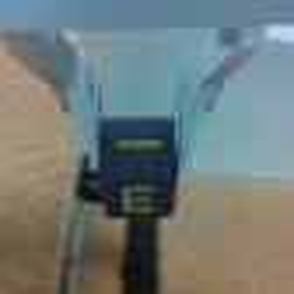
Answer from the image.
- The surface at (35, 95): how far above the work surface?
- Its height is 232 mm.
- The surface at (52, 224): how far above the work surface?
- Its height is 227 mm.
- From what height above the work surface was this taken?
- The camera is at 434 mm.
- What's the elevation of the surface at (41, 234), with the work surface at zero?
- Its height is 227 mm.
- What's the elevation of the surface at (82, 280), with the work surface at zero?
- Its height is 0 mm.
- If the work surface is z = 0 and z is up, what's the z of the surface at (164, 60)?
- Its height is 171 mm.
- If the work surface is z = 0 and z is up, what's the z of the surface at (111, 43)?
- It's 179 mm up.
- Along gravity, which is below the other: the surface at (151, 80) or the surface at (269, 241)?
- The surface at (269, 241) is lower.
